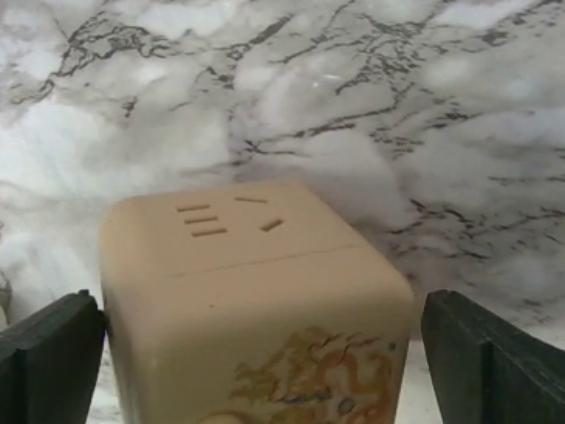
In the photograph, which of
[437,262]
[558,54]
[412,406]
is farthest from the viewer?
[412,406]

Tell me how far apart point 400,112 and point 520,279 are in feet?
0.168

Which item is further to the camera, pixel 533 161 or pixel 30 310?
pixel 30 310

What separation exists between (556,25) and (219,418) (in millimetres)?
104

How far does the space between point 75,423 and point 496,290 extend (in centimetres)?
10.6

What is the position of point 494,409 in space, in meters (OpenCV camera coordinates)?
(0.036, 0.033, 0.101)

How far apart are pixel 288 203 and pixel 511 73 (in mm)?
58

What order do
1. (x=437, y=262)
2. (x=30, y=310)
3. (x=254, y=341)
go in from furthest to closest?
(x=30, y=310), (x=437, y=262), (x=254, y=341)

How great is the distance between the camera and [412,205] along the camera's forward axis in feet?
0.507

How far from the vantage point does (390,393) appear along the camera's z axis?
12.4cm

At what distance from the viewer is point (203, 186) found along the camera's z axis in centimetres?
18.1

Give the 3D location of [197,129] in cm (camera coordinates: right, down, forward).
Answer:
(-2.4, -2.3, 17.4)

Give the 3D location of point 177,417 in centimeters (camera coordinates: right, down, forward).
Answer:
(-1.9, 3.7, 10.8)

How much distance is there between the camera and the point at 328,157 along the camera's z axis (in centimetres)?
16.0

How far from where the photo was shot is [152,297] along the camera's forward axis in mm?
109

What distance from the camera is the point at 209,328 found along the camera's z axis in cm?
10.4

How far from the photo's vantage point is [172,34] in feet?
0.544

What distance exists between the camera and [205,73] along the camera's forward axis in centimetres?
16.6

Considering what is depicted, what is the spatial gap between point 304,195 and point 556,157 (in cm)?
5.9

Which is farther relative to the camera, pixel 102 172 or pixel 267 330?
pixel 102 172

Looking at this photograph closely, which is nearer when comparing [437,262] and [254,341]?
[254,341]

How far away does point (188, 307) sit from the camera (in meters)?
0.107

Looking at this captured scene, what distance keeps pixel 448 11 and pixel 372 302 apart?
0.067 meters
